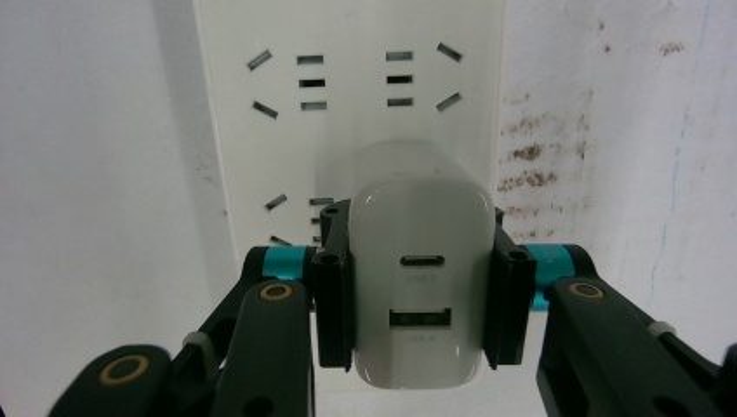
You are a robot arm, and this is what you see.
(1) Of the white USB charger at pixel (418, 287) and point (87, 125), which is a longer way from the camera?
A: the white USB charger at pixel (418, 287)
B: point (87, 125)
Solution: B
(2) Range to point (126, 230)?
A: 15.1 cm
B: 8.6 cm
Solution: A
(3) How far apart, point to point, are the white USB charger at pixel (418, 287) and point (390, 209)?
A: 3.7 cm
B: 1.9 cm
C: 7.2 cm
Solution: B
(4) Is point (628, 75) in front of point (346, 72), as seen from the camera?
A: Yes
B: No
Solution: B
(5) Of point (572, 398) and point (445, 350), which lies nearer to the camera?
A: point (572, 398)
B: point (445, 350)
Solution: A
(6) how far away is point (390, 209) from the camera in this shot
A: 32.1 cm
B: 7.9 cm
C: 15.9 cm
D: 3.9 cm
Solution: B
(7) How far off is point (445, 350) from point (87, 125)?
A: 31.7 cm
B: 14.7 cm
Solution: B
